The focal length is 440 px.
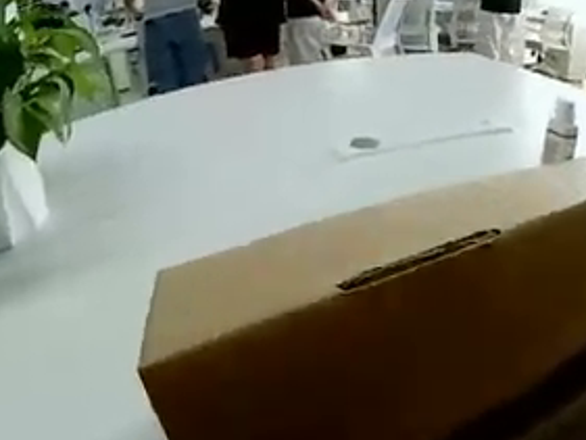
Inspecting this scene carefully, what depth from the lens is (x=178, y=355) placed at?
76 mm

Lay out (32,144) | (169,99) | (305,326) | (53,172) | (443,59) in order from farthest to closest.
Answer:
(443,59) → (169,99) → (53,172) → (32,144) → (305,326)

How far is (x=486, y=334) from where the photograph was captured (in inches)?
3.72

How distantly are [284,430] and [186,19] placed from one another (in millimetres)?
2843

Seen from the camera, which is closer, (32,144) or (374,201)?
(32,144)

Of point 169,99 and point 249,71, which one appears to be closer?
point 169,99

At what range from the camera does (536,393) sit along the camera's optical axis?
107 millimetres

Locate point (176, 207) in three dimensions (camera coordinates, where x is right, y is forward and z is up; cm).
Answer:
(-12.8, 47.6, 1.7)

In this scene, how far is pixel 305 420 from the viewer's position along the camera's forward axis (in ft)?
0.269

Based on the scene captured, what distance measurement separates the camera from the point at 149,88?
9.367 ft

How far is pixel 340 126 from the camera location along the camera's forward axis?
0.642m

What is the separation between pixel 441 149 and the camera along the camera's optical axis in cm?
54.7

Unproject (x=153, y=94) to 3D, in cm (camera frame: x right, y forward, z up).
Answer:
(-96.2, 287.1, 89.2)

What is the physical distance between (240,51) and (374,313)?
8.869 feet

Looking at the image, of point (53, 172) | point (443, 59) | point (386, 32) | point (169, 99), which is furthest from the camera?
point (386, 32)

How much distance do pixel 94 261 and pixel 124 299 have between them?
3.32 inches

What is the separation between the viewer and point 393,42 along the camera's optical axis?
2.711m

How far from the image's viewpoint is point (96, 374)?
280mm

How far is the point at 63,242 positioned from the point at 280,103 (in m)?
0.467

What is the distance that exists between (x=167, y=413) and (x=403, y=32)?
344.7 cm

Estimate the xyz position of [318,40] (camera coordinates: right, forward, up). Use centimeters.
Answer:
(14.5, 283.9, 123.6)

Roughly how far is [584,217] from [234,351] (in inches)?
3.97
